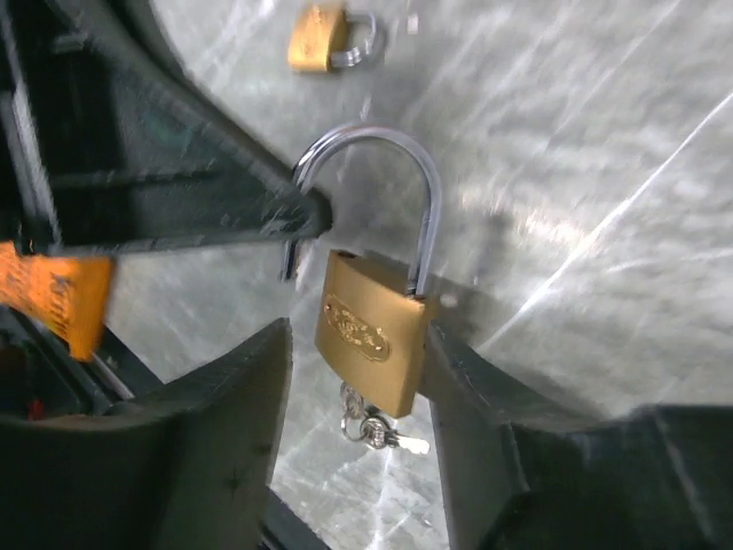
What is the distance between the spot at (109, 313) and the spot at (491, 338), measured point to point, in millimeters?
308 millimeters

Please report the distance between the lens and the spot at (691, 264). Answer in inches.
6.0 inches

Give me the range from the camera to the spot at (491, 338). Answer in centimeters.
18.7 centimeters

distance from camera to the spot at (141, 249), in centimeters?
14.2 centimeters

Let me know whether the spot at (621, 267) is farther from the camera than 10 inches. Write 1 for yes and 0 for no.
0

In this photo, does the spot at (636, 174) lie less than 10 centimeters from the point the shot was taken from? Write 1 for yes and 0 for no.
0

